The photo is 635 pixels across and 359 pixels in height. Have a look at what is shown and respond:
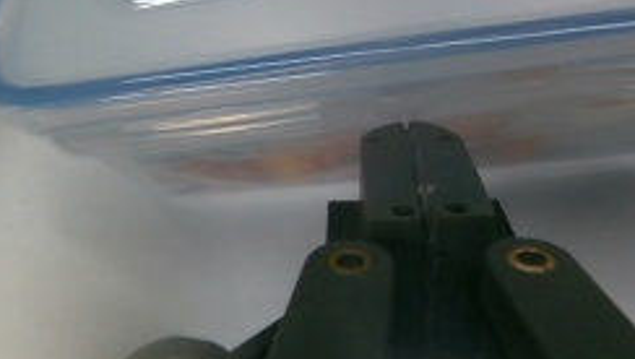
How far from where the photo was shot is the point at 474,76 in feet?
0.300

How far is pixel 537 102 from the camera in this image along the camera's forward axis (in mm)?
104

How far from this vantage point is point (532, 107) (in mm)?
108

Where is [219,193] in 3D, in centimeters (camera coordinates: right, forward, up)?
(-2.8, 16.8, -0.4)

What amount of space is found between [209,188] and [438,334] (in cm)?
10.1

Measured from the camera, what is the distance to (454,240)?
7.8 cm

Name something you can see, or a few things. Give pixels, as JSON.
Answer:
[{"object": "box wall", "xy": [456, 115]}]

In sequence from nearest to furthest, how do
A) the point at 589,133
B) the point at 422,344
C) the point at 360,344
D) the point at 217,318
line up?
the point at 360,344
the point at 422,344
the point at 589,133
the point at 217,318

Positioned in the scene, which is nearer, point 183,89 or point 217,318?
point 183,89

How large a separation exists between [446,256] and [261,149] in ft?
0.242

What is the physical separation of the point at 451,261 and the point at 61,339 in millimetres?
128

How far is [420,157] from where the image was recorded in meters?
0.093

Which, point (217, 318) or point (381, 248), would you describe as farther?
point (217, 318)

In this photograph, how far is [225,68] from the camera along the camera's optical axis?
0.105 metres

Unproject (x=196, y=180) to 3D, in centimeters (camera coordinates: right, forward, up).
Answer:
(-3.4, 16.2, 0.0)

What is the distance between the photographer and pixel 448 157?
92 millimetres

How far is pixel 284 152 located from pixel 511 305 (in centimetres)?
8.3

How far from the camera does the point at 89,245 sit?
17.3 cm
